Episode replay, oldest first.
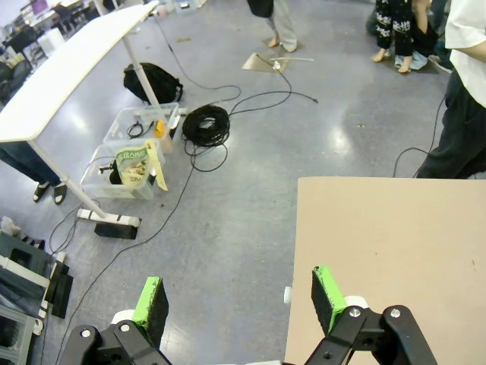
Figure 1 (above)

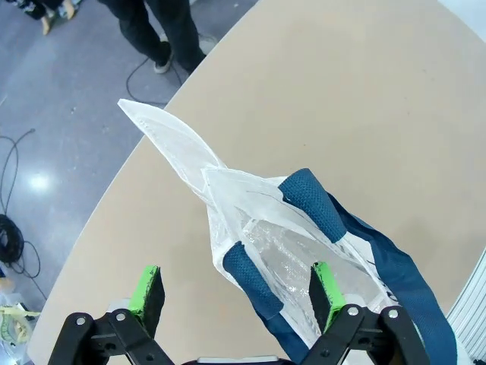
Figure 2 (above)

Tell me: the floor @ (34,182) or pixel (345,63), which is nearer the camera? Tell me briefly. Should be pixel (345,63).
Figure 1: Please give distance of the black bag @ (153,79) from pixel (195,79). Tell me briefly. Just about 1.4 ft.
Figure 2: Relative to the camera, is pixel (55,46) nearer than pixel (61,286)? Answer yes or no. No
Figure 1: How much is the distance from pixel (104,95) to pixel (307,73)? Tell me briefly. Roughly 6.7 ft in a straight line.
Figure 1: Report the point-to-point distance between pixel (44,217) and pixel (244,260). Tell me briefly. ~5.5 ft
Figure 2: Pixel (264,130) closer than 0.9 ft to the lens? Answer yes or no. No
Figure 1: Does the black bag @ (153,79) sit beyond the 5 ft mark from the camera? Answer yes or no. Yes
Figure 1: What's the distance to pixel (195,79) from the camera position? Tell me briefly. Approximately 7.6 ft.
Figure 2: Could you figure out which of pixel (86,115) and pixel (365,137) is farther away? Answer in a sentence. Pixel (86,115) is further.
